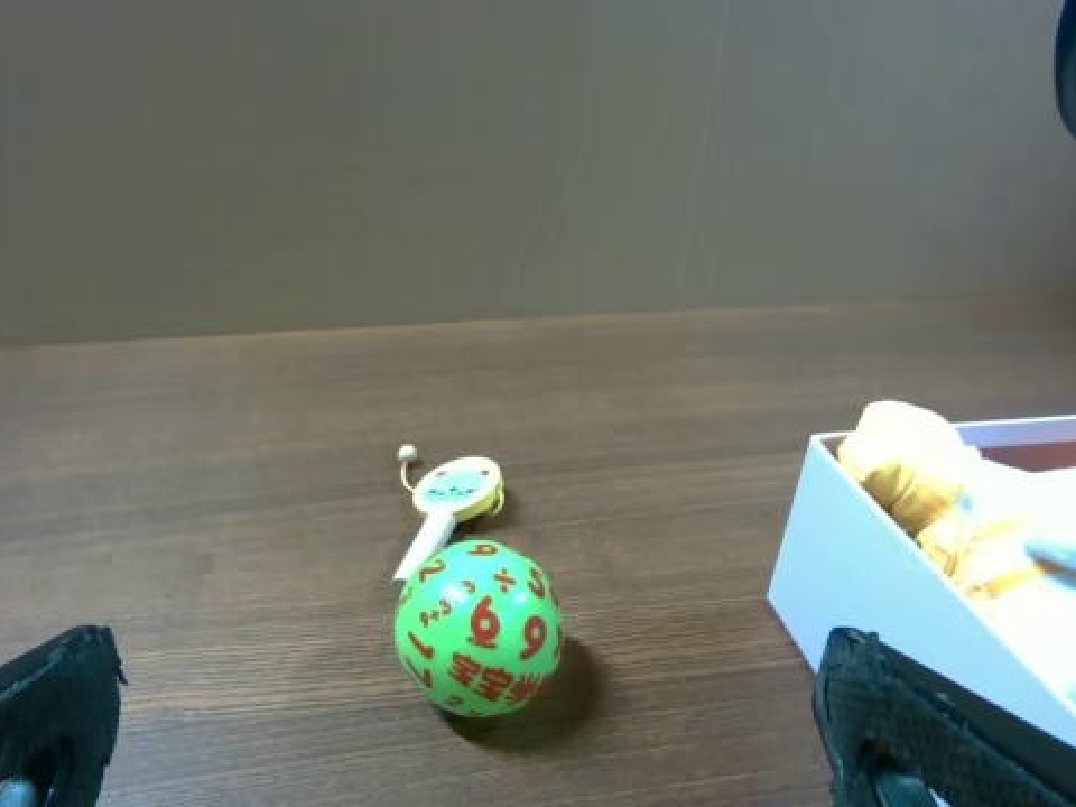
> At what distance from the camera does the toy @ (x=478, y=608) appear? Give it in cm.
About 25.8cm.
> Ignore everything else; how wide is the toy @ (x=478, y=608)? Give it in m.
About 0.062m.
